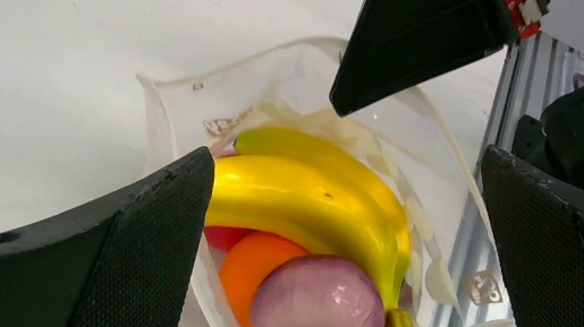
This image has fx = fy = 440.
Question: How much lateral travel brings the tool tip in line with the banana at (276, 195)?
Answer: 4.2 cm to the left

Question: By how much, and which way, is the orange fruit at (259, 254) off to the side of the gripper?
Answer: 5.7 cm to the left

Question: Depth estimate for the banana at (276, 195), please.
Answer: 26.6 cm

